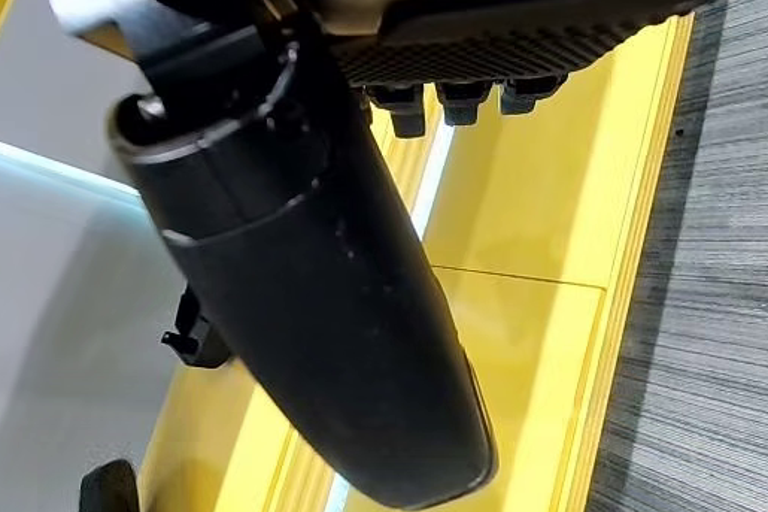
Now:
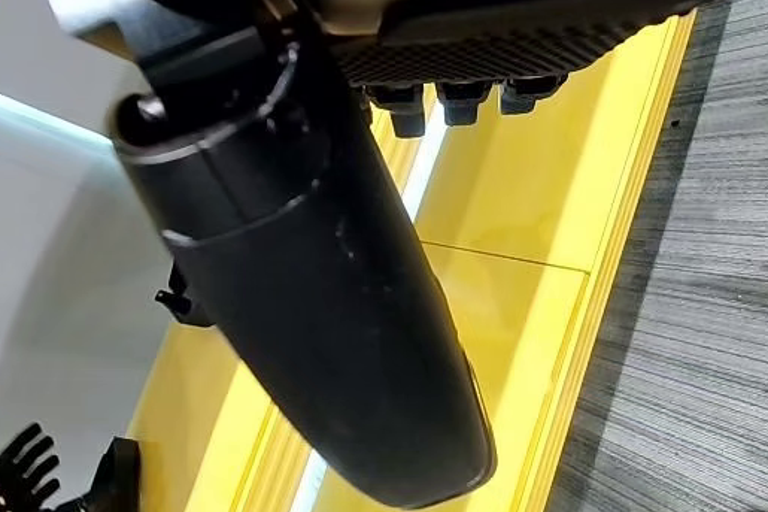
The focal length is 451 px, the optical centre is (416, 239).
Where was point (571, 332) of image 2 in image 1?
[592, 351]
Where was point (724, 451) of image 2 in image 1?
[762, 470]
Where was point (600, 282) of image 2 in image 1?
[618, 297]
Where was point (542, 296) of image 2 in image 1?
[558, 315]
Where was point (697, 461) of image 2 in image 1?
[734, 482]
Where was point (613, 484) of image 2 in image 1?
[647, 510]
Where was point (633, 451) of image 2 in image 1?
[665, 474]
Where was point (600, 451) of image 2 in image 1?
[630, 476]
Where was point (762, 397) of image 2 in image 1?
out of view
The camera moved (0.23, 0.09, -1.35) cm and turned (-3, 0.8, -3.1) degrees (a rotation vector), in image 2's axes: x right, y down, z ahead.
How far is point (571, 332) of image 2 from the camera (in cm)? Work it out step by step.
In image 1: (592, 351)
Lens distortion: small
With the camera's turn undone = (592, 351) rotated by (3, -0.8, 3.1) degrees = (577, 335)
Shift in x = 577 − 571 = 6 px, too small to triangulate
Estimated depth ≈ 54.8 cm
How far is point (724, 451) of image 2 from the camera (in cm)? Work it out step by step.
In image 1: (762, 470)
Lens distortion: small
With the camera's turn undone = (762, 470) rotated by (3, -0.8, 3.1) degrees = (732, 456)
Shift in x = 732 − 724 = 8 px, too small to triangulate
Estimated depth ≈ 60.5 cm
